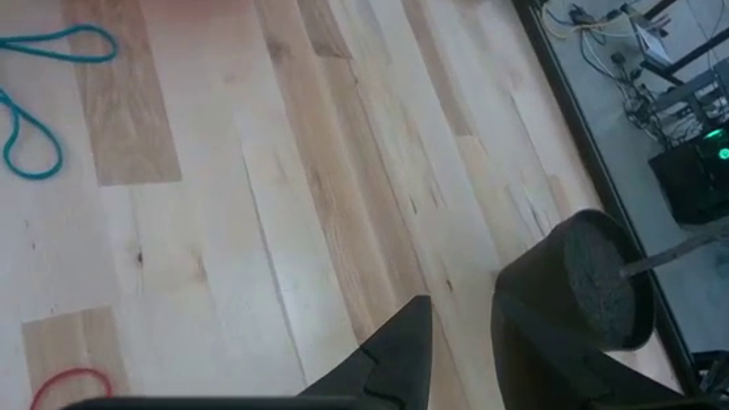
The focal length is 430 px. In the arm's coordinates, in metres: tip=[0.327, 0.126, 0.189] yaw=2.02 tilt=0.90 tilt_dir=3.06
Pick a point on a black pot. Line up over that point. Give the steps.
Black pot: at (532, 280)
Going straight down, the gripper lands at: (263, 369)
Error right in the image ≈ 0.197 m
Error up in the image ≈ 0.078 m
Image right, in the arm's axes = (cos(yaw), sin(yaw)) = (cos(2.02), sin(2.02)) = (-0.434, 0.901)
Image up, in the arm's axes = (-sin(yaw), cos(yaw)) = (-0.901, -0.434)
Move = error right · image right + error up · image up = 0.197 · (-0.434, 0.901) + 0.078 · (-0.901, -0.434) = (-0.156, 0.144) m
Target = tip + move = (0.327, 0.126) + (-0.156, 0.144) = (0.171, 0.270) m
Distance to move = √((-0.156)² + 0.144²) = 0.212 m
Lined up already (within 0.02 m)? 0.212 ≥ 0.02, so no
